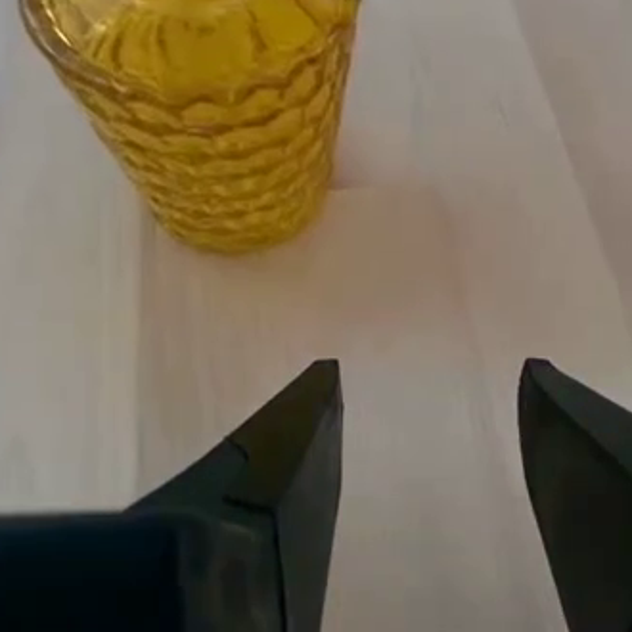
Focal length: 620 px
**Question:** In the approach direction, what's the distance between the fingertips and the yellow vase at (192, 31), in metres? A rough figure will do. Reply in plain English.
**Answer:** The remaining forward travel before the fingers are even with the yellow vase at (192, 31) is 0.04 m.

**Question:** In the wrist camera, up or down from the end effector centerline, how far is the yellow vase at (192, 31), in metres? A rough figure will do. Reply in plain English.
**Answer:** On the wrist cam picture, the yellow vase at (192, 31) is away from where the fingers aim, vertically, by 0.06 m up.

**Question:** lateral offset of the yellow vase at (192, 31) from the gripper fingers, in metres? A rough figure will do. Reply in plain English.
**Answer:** For the fingers to line up with the yellow vase at (192, 31), the hand should shift 0.05 m left.

